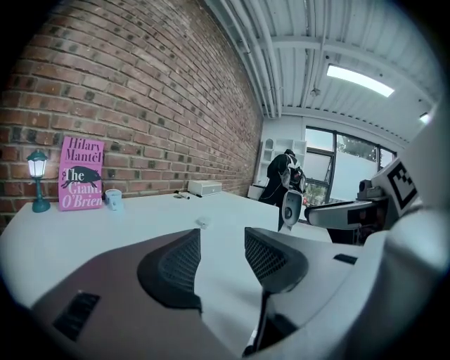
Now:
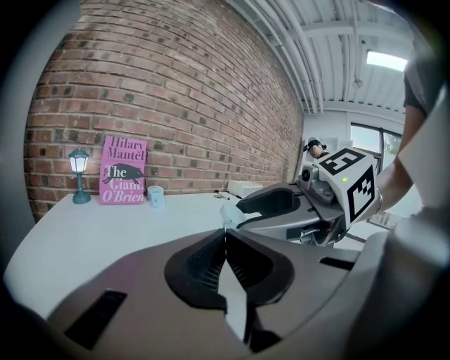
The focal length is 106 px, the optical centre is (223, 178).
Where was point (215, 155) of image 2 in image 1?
[173, 156]
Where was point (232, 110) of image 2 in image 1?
[191, 112]
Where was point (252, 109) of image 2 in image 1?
[212, 111]
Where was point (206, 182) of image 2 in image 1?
[165, 183]
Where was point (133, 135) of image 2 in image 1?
[90, 135]
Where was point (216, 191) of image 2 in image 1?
[176, 192]
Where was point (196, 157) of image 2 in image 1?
[154, 158]
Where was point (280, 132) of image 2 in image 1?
[238, 134]
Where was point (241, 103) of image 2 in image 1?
[201, 105]
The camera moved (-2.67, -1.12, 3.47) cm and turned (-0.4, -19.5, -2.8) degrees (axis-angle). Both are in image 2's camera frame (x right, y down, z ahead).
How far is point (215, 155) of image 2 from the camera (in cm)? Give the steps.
Match in image 1: (173, 156)
Lens distortion: small
Without the rotation = (173, 156) rotated by (0.4, 19.5, 2.8) degrees = (213, 156)
Parallax in x = 213 - 215 = -2 px, too small to triangulate
Depth ~ 62.8 cm
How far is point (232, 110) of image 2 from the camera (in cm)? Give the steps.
Match in image 1: (191, 112)
Lens distortion: too large to triangulate
Depth ~ 62.5 cm
